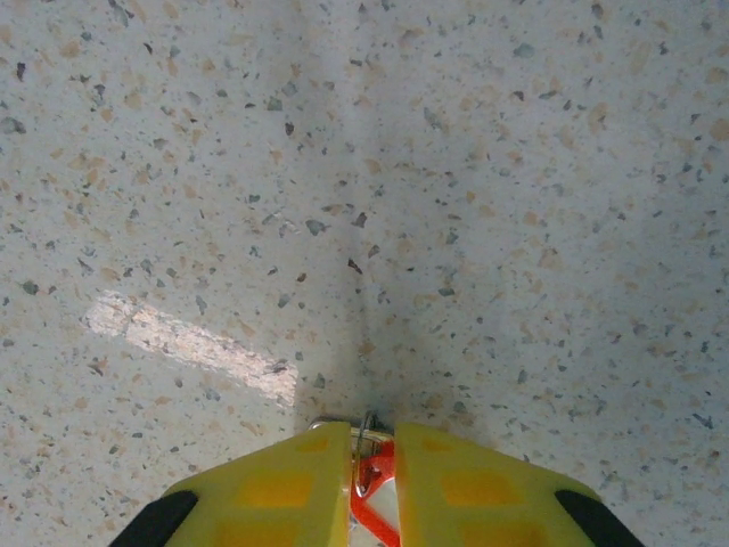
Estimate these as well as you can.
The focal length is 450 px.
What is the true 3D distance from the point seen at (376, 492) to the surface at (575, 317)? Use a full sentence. A string stretched from the point seen at (376, 492) to the surface at (575, 317) would measure 62 mm.
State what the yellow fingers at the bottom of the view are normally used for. They are normally used for gripping and picking up objects.
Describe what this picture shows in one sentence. Two yellow gripper fingers hold or hover over a small red object with metal rings, above a pale speckled surface with a bright patch of light on it.
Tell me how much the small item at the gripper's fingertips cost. Can't tell from the photo.
